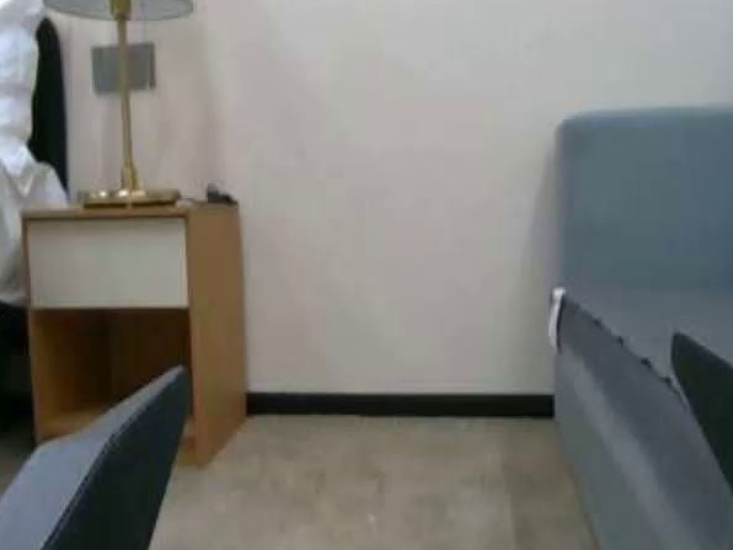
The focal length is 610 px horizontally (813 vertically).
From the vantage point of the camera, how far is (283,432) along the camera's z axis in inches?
59.94

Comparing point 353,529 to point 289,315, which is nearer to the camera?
point 353,529

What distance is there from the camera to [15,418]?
1654mm

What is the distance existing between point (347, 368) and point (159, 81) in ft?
2.49

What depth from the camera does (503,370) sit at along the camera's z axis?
5.136 ft

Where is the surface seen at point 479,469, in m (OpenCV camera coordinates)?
(0.242, 0.315, 1.291)

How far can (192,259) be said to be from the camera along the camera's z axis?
4.330 ft

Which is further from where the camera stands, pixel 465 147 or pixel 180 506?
pixel 465 147

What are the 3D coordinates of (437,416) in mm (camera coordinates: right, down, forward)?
(187, 282, 1596)

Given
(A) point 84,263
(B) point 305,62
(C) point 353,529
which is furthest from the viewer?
(B) point 305,62

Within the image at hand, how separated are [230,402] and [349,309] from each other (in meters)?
0.35

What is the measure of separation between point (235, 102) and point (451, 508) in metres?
0.96

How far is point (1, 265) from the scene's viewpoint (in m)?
1.27

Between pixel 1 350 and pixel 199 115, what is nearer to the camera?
pixel 1 350

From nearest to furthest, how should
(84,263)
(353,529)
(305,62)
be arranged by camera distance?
(353,529) → (84,263) → (305,62)

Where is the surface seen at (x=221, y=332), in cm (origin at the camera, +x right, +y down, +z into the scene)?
(-35.0, 10.6, 147.4)

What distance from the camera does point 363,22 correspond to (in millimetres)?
1550

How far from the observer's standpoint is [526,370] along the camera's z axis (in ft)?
5.11

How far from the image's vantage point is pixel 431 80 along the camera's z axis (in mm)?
1537

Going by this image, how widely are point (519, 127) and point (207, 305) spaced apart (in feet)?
2.71

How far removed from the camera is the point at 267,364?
164.8 centimetres

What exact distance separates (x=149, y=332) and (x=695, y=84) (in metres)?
1.47

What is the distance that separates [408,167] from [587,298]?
62.3 cm
